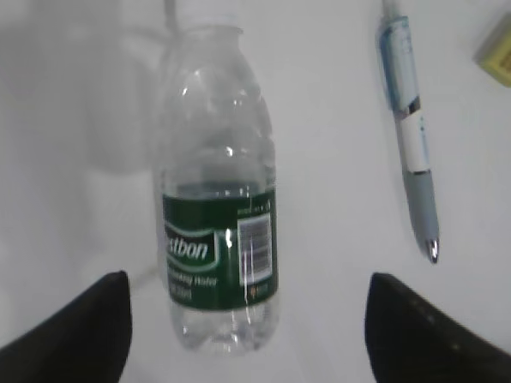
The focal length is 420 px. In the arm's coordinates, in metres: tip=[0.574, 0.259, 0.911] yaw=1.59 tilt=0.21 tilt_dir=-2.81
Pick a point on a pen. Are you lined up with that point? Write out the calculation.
Pen: pixel (396, 46)
Going straight down, the gripper lands at: (253, 230)
Offset right in the image ≈ 0.071 m
Offset up in the image ≈ 0.089 m
Image right, in the arm's axes = (cos(yaw), sin(yaw)) = (cos(1.59), sin(1.59)) = (-0.019, 1.000)
Image up, in the arm's axes = (-sin(yaw), cos(yaw)) = (-1.000, -0.019)
Move = offset right · image right + offset up · image up = 0.071 · (-0.019, 1.000) + 0.089 · (-1.000, -0.019) = (-0.090, 0.069) m
New position = tip + move = (0.574, 0.259) + (-0.090, 0.069) = (0.484, 0.328) m
Distance to move = √((-0.090)² + 0.069²) = 0.113 m
Lined up (within 0.02 m)? 0.113 ≥ 0.02, so no
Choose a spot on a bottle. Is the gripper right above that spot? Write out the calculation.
Bottle: pixel (215, 158)
Going straight down, the gripper lands at: (253, 230)
Offset right in the image ≈ -0.018 m
Offset up in the image ≈ 0.032 m
Image right, in the arm's axes = (cos(yaw), sin(yaw)) = (cos(1.59), sin(1.59)) = (-0.019, 1.000)
Image up, in the arm's axes = (-sin(yaw), cos(yaw)) = (-1.000, -0.019)
Move = offset right · image right + offset up · image up = -0.018 · (-0.019, 1.000) + 0.032 · (-1.000, -0.019) = (-0.032, -0.019) m
New position = tip + move = (0.574, 0.259) + (-0.032, -0.019) = (0.542, 0.240) m
Distance to move = √((-0.032)² + (-0.019)²) = 0.037 m
Lined up (within 0.02 m)? 0.037 ≥ 0.02, so no
